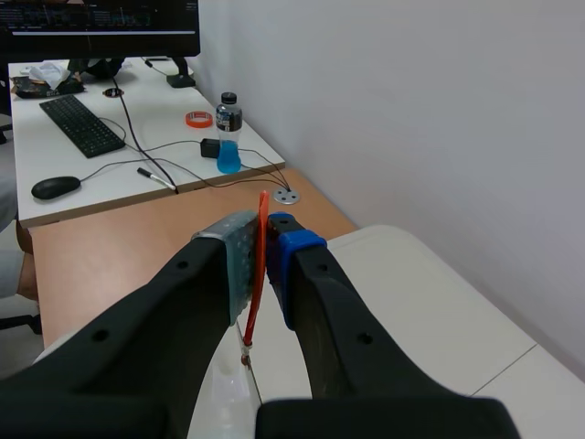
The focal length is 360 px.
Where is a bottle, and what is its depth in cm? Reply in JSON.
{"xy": [228, 113], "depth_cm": 90.6}
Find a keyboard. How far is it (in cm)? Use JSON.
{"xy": [90, 134], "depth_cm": 105.4}
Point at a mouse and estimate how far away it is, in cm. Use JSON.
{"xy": [51, 187], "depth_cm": 84.6}
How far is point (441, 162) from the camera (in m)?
0.662
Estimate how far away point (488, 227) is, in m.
0.620
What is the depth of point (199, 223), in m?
0.862
